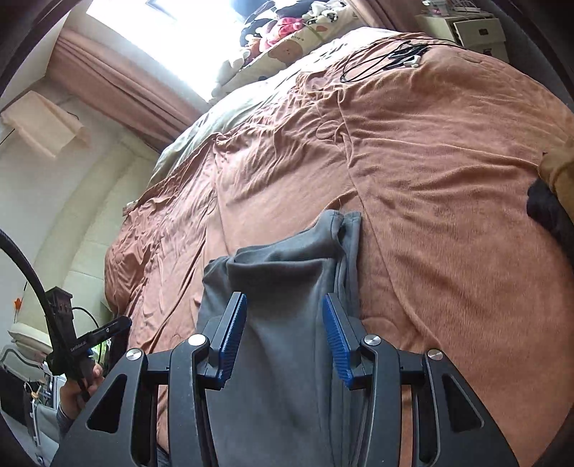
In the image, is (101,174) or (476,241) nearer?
(476,241)

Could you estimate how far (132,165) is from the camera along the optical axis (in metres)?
1.494

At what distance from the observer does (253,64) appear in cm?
129.7

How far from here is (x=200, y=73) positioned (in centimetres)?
142.3

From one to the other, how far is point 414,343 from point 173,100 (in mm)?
1889

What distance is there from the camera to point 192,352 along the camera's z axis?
81mm

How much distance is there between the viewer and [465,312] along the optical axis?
0.468ft

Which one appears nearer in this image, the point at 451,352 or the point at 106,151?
the point at 451,352

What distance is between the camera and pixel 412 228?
216mm

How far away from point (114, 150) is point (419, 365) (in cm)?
217.9

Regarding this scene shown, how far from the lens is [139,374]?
0.063 metres

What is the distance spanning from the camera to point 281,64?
1.297 m

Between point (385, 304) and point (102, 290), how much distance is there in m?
1.475

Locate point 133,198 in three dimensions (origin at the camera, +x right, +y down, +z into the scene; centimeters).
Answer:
(-115.5, -33.7, 141.5)

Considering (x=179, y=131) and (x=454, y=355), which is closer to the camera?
(x=454, y=355)

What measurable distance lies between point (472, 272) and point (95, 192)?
191.3 cm

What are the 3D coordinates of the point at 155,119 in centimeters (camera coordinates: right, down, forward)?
(-102.9, -97.2, 137.1)
